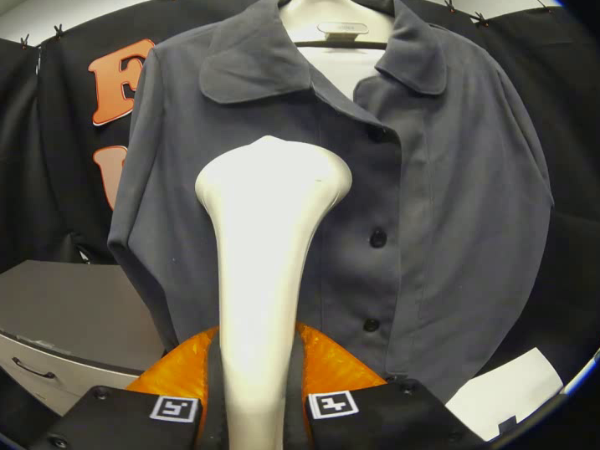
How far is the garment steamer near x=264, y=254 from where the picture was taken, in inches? The garment steamer near x=264, y=254 sits about 4.6 inches away.
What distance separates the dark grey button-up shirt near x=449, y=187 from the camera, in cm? Looks like 22.1 centimeters.
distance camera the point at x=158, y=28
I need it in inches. Estimated at 26.7 inches.
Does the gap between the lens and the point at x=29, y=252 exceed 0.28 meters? yes
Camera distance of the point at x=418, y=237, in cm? I'd estimate 22.4 centimeters.
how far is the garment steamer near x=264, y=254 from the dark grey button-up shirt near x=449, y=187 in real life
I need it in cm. Approximately 19.2 centimeters.
